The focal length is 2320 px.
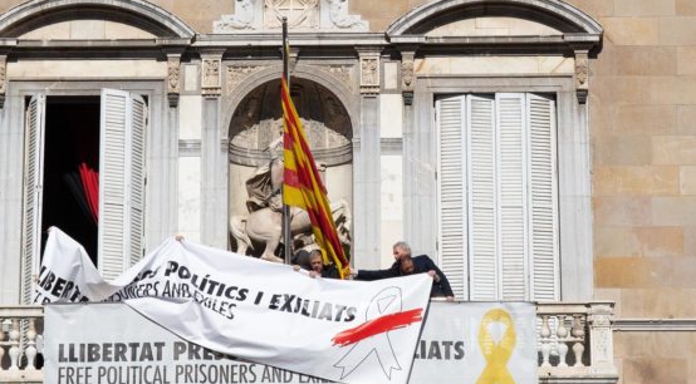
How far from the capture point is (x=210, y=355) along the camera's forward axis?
25501mm

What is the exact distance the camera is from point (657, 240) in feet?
90.5

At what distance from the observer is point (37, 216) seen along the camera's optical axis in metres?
27.8

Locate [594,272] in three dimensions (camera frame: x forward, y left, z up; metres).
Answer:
(27.50, -2.92, -0.96)

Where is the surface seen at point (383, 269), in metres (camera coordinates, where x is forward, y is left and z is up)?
(27.45, -0.42, -0.91)

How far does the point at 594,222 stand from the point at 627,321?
1.25 meters

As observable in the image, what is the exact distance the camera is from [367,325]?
25.3 metres

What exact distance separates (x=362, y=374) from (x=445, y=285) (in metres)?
1.50

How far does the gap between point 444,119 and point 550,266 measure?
2.20 m

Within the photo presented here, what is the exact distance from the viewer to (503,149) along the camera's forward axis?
27.9 metres

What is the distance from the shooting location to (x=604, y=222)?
2763 cm

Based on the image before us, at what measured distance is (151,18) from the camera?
92.0 ft

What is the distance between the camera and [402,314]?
2539 centimetres

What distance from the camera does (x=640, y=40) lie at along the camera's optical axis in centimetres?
2822

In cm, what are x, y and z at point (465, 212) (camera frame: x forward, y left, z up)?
(2771, -140, -25)

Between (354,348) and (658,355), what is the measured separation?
4.05 meters

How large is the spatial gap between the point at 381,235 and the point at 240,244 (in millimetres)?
1731

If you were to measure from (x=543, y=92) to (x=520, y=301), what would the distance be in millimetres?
3518
